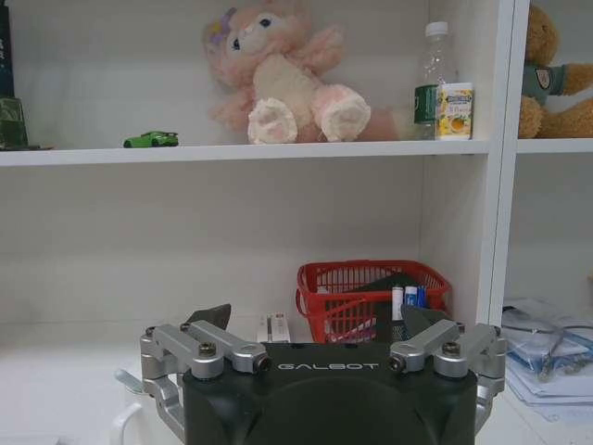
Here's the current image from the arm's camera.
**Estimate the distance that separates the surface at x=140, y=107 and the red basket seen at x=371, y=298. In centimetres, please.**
Estimated: 54 centimetres.

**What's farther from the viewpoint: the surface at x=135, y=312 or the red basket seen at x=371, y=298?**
It's the surface at x=135, y=312.

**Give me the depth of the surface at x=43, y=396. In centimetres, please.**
About 52 centimetres from the camera.

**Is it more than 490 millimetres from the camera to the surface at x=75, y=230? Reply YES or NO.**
YES.

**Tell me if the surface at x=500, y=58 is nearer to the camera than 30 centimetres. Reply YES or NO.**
NO.

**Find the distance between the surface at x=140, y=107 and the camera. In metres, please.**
I'd estimate 0.68 metres.

